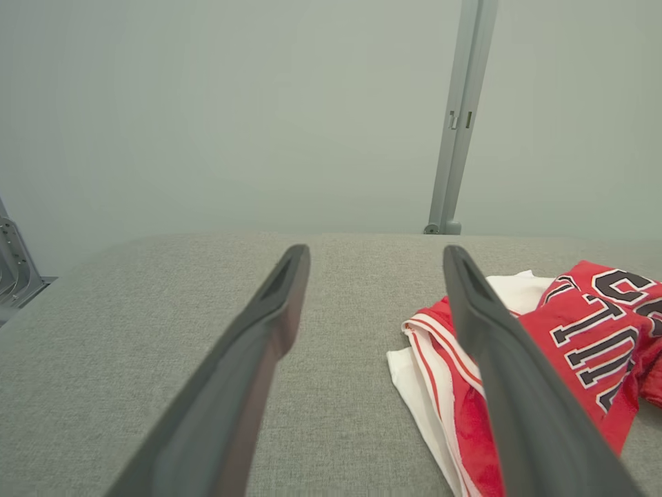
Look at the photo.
How much distance separates the camera from the spot at x=248, y=402, in centimetres? Leave out the unit.
Answer: 7
What's the front-to-back distance from the spot at x=460, y=275 to the spot at x=344, y=301, relative to the camera, in centimetres? Leave out the unit.
Answer: 25
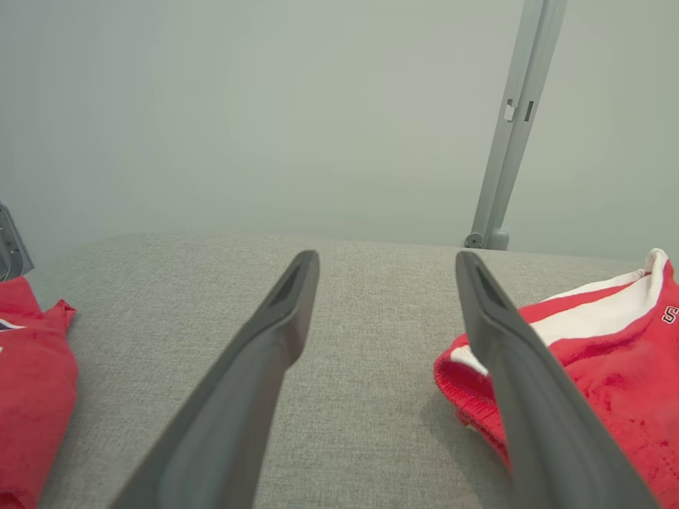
How much distance separates the camera from the spot at x=674, y=466, in centimetres? Leave out the unit.
Answer: 12
What's the front-to-back distance from the spot at x=189, y=282 to the spot at x=416, y=223, relative to the camera, in centimetres? Leave out the unit.
Answer: 37
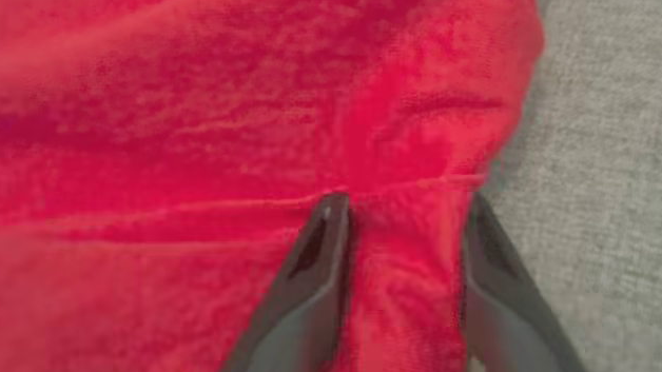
How much distance separates the camera from the spot at x=651, y=278, in centimetres? Leave out the unit.
Answer: 8
